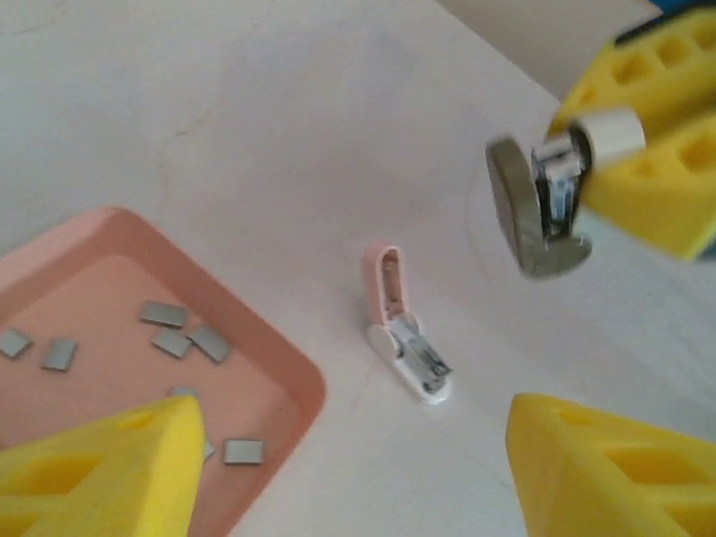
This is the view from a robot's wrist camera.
Which way should the end effector shift to line up with the stapler at column 402, row 338, left or right?
right
how far is the tray at column 304, row 381 off the gripper centerline, left or right (centimetres)? Use signs: + is right.
-3
find the forward offset of the stapler at column 402, row 338 from the fingertips along the tool axis
I need it in centimetres.
19
I need the approach-axis distance from the fingertips to the tray at column 304, row 381. I need it in centimetres.
15
